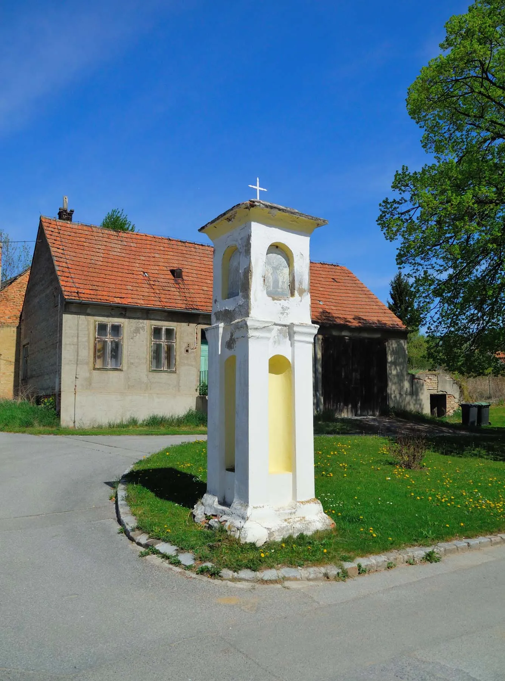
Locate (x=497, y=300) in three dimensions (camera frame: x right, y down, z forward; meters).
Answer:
(6.64, -1.09, 15.10)

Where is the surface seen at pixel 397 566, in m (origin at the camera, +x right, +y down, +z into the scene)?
(1.72, 2.68, 6.60)

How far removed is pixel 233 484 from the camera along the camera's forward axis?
7.31 metres

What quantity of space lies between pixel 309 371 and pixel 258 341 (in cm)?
95

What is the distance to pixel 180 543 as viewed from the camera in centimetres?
666

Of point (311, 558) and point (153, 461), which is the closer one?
point (311, 558)

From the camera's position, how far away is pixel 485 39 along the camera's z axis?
1441 centimetres

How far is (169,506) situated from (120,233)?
18283 mm

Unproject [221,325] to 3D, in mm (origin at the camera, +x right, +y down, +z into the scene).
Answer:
(-433, -206, 7676)

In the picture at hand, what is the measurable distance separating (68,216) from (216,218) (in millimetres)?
20101

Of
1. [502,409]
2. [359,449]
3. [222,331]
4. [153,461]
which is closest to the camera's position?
[222,331]

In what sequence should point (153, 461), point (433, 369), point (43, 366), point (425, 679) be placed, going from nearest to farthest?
1. point (425, 679)
2. point (153, 461)
3. point (433, 369)
4. point (43, 366)

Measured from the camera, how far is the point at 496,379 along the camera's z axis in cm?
3222

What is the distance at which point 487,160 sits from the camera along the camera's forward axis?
14906 mm

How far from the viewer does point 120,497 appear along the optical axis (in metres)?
8.90

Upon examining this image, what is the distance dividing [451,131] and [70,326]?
14.0 meters

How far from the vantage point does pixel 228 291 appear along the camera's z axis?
7.96 metres

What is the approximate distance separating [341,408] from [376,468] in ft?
44.1

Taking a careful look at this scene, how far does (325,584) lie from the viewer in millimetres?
5918

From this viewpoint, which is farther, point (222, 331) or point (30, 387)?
point (30, 387)

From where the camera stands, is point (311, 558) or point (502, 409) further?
point (502, 409)

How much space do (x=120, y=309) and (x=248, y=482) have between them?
15.2m

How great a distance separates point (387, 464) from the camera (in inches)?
483
